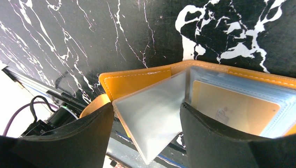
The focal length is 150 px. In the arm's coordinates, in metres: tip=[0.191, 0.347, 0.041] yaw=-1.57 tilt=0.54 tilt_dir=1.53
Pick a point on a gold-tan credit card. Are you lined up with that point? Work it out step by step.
Gold-tan credit card: at (234, 108)
Spot straight below the gripper: (146, 105)
Offset right in the picture ~ 0.069 m
Offset up in the picture ~ 0.027 m
Picture right, in the arm's axes = (cos(yaw), sin(yaw)) = (cos(-1.57), sin(-1.57)) = (0.001, -1.000)
Picture up, in the arm's axes = (-sin(yaw), cos(yaw)) = (1.000, 0.001)
Move = offset right * picture right + offset up * picture up = 0.069 * (0.001, -1.000) + 0.027 * (1.000, 0.001) = (0.027, -0.069) m
New position = tip + move = (0.191, 0.347) + (0.027, -0.069) = (0.218, 0.278) m
Distance to move = sqrt(0.027**2 + (-0.069)**2) = 0.074 m
Lined up (within 0.02 m)? 0.074 >= 0.02, so no
